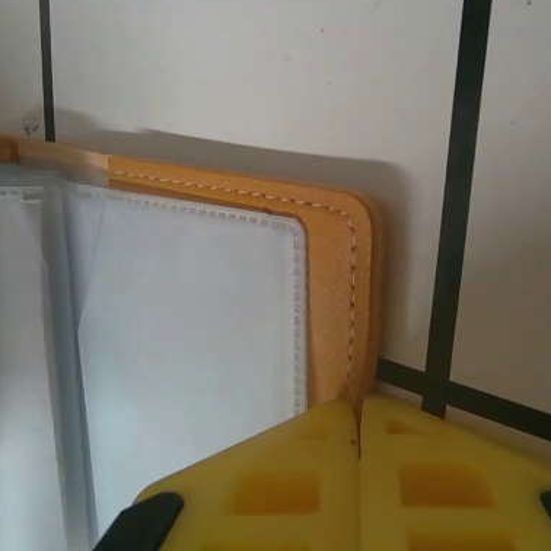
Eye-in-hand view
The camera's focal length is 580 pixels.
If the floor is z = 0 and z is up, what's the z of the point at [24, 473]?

Roughly 1.8 centimetres

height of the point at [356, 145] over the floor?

Roughly 0.0 centimetres

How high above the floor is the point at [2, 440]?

Roughly 2.0 centimetres

